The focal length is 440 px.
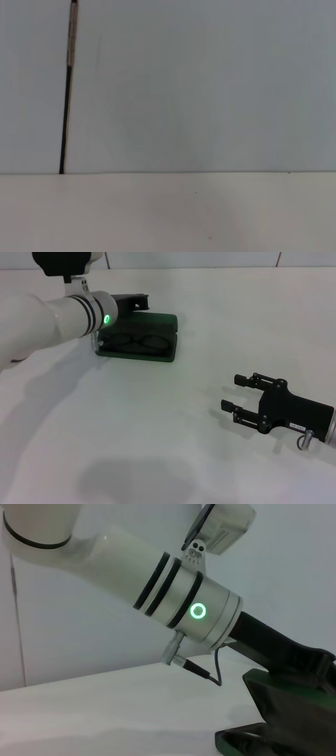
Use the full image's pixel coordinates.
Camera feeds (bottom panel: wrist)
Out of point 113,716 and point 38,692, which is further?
point 38,692

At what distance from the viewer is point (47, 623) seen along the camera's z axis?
0.727m

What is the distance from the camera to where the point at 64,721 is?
53.1 centimetres

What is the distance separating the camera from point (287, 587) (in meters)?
0.657

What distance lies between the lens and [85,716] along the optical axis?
0.544 metres

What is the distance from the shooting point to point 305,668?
36.3 cm

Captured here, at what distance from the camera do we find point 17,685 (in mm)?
720

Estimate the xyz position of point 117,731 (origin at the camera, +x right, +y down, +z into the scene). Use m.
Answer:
(-0.055, 0.110, 0.482)

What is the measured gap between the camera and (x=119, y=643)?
0.796m

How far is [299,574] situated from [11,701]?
0.447 m

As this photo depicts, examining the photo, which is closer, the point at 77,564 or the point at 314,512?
the point at 77,564

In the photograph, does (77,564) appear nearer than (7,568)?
Yes

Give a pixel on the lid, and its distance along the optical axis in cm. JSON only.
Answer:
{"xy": [318, 719], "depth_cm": 35.2}

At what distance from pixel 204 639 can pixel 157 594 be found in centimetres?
5.6

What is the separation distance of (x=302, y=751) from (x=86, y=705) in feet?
0.980

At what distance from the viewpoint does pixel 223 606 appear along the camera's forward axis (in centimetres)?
35.9

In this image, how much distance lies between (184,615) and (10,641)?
1.421 ft

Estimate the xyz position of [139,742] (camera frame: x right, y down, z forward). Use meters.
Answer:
(-0.029, 0.113, 0.447)
